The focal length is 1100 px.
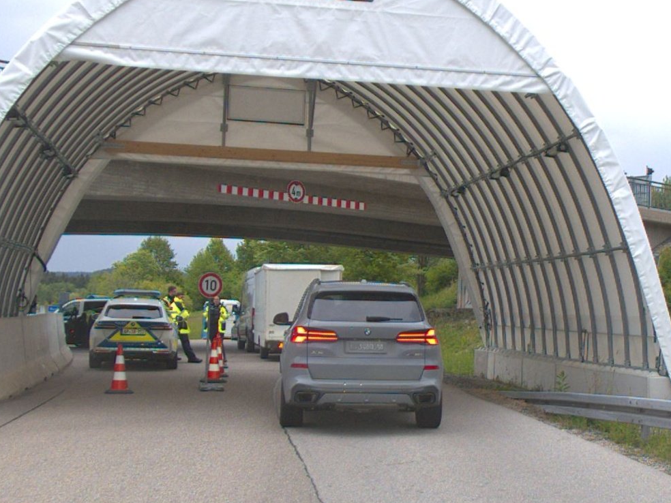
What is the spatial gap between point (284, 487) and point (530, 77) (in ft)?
27.1

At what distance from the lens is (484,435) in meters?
12.8

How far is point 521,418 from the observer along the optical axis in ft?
49.1

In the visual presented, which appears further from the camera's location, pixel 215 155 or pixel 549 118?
pixel 215 155

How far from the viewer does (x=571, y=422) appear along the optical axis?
1454 centimetres

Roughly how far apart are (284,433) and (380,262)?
50.7 meters

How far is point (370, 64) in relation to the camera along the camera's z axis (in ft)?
49.9

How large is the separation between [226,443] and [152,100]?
13.3 metres

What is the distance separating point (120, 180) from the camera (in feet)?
115

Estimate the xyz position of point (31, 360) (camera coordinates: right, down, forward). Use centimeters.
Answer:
(-536, 186, 2005)

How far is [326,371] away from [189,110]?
13.4 metres

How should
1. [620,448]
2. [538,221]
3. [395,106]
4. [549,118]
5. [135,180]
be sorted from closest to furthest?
[620,448] < [549,118] < [538,221] < [395,106] < [135,180]

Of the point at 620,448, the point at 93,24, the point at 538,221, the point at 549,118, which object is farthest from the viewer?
the point at 538,221

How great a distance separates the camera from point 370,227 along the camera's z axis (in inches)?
1840

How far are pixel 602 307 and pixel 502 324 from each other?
21.1 ft

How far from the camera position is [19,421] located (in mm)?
14026

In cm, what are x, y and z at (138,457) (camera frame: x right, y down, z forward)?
(-191, 191, 1088)

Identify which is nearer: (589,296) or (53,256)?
(589,296)

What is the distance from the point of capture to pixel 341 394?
492 inches

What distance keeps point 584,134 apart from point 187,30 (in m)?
5.63

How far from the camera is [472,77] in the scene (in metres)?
15.4

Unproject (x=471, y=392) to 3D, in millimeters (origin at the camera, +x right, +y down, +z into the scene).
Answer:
(2508, 2489, 20169)

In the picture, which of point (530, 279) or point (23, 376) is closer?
point (23, 376)
